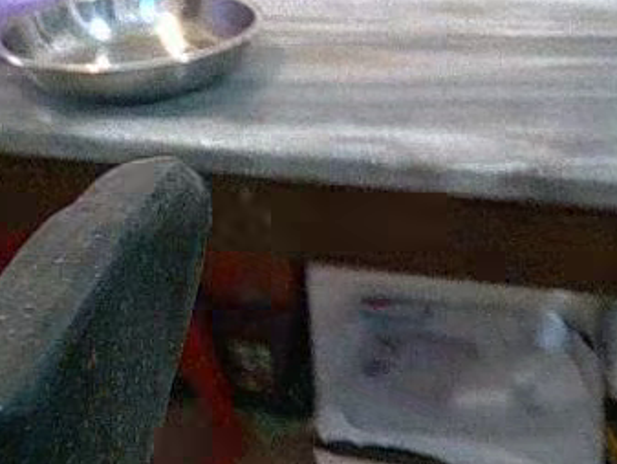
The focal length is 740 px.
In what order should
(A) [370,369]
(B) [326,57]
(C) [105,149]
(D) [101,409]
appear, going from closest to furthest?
(D) [101,409]
(C) [105,149]
(B) [326,57]
(A) [370,369]

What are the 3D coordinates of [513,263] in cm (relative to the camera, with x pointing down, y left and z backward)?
(1.7, -11.1, -39.9)

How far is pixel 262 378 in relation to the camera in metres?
1.192

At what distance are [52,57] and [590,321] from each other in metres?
0.728

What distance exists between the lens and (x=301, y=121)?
41.9 cm

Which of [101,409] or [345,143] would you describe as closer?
[101,409]

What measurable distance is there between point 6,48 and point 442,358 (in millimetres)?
623

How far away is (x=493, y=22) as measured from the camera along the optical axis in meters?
0.547

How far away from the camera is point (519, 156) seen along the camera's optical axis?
37.5 cm

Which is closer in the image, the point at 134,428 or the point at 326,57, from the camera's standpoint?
the point at 134,428

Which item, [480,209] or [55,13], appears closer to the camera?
[480,209]

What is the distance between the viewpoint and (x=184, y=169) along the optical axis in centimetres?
10.1

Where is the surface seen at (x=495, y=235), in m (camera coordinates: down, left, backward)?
(0.002, -0.099, -0.390)

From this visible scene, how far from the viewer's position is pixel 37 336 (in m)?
0.066

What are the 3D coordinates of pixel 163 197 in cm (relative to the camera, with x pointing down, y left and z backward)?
(-0.4, 1.7, -9.1)

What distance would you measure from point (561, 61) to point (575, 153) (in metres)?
0.127

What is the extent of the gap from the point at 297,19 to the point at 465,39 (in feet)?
0.430

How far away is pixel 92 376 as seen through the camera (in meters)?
0.071

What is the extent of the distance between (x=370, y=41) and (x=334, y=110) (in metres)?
0.115

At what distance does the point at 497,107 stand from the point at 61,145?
0.815 ft

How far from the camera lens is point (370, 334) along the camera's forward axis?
37.26 inches

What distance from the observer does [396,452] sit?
2.781 ft

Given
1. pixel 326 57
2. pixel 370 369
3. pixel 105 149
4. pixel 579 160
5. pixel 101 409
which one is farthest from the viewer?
pixel 370 369
